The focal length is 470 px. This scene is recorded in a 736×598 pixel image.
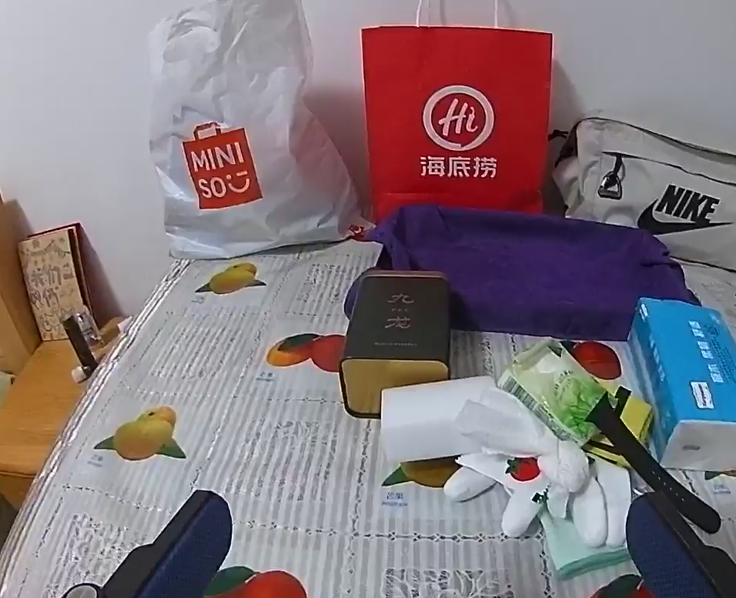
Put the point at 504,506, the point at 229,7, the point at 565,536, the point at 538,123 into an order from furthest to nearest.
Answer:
the point at 538,123 → the point at 229,7 → the point at 504,506 → the point at 565,536

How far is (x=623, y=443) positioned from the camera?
0.275 metres

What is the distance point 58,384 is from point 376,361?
676mm

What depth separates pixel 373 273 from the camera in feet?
1.396

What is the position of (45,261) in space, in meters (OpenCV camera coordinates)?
(-0.624, -0.093, 0.758)

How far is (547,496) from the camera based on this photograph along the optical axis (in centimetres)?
25.0

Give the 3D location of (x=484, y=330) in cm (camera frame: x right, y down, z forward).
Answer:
(11.2, 3.0, 44.3)

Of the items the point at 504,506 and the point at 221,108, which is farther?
the point at 221,108

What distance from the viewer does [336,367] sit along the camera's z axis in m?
0.416

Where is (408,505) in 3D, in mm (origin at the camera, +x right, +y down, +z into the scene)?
(25, 136, 291)

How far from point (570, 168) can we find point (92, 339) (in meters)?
0.827

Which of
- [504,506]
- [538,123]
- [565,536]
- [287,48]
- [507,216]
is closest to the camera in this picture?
[565,536]

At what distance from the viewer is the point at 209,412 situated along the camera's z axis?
38.1cm

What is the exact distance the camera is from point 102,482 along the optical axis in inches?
12.48

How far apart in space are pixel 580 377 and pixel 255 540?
0.253 meters

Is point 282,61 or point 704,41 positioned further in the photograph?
point 704,41

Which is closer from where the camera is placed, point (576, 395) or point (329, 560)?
point (329, 560)

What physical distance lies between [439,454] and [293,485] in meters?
0.105

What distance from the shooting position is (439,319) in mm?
363

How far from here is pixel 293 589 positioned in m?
0.247

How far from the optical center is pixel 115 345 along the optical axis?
1.550 feet

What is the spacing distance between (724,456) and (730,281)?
14.15 inches

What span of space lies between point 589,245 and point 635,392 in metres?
0.260
